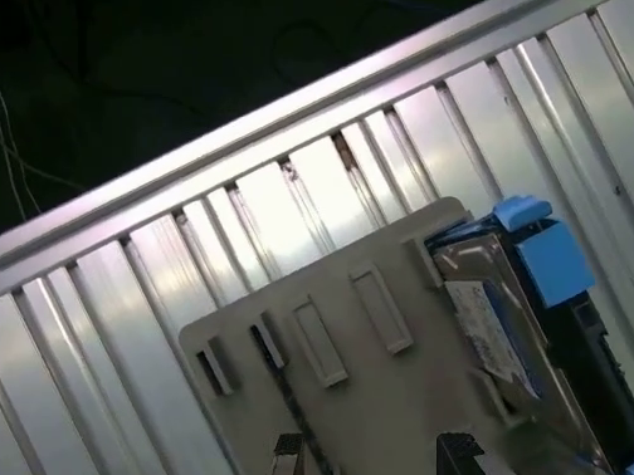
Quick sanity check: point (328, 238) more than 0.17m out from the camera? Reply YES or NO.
YES
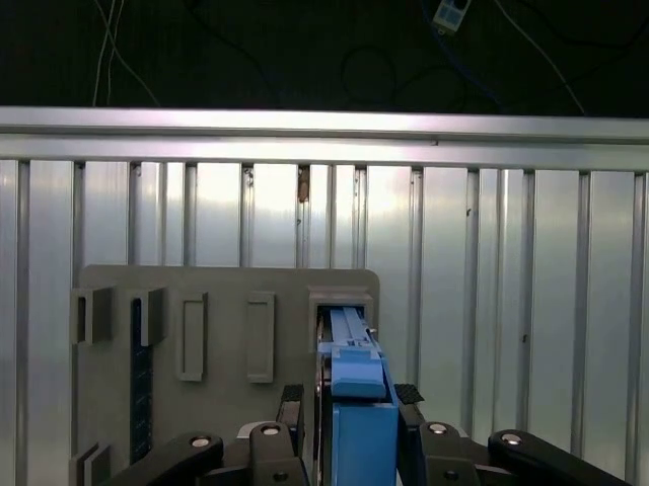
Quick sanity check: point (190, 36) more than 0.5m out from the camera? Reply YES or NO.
YES
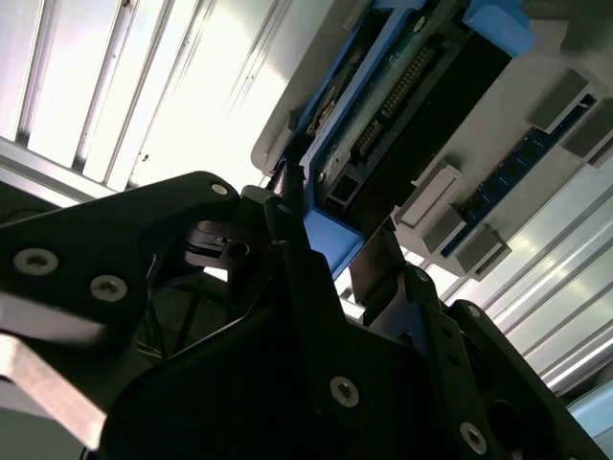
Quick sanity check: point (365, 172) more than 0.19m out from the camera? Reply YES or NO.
NO
